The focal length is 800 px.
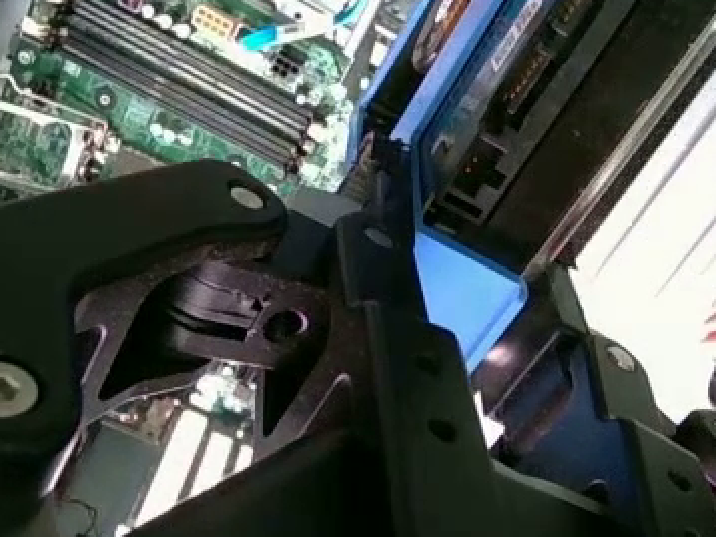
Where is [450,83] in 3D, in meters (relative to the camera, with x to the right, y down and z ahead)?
(0.017, -0.035, 0.148)

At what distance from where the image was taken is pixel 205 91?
41.2cm

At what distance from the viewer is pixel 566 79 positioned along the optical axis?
13.1 centimetres

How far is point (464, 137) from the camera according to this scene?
0.141m

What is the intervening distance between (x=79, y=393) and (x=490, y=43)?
9.6 centimetres

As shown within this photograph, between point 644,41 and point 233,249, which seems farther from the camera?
point 644,41

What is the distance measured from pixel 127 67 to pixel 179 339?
1.098 feet

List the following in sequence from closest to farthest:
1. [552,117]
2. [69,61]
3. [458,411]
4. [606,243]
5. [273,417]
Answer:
1. [458,411]
2. [273,417]
3. [552,117]
4. [69,61]
5. [606,243]

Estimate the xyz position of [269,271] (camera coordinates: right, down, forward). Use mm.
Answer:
(-12, 0, 107)

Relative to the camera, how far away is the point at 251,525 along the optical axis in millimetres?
71

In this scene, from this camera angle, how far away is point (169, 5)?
395 mm

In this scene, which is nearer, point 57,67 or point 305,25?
point 305,25

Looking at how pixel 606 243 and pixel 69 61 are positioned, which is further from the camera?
pixel 606 243

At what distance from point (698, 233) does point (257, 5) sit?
10.78 inches

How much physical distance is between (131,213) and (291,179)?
0.339 meters

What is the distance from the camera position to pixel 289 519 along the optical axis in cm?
7.3

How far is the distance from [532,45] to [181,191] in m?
0.063

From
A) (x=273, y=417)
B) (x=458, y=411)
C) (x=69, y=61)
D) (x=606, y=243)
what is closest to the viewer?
(x=458, y=411)

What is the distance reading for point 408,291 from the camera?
106 mm

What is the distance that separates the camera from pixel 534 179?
0.138 metres

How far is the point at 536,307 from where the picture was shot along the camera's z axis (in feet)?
0.449

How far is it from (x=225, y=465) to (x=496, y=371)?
1.251ft

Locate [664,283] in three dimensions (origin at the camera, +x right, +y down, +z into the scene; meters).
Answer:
(0.183, 0.009, 0.463)
